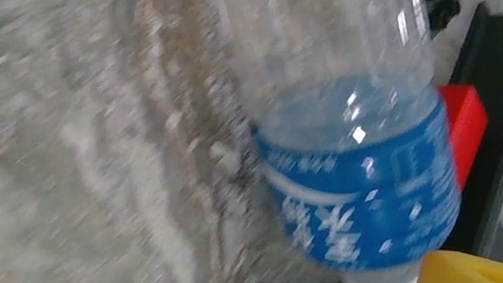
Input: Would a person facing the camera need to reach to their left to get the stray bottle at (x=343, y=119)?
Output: yes
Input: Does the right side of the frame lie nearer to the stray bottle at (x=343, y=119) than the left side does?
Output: yes
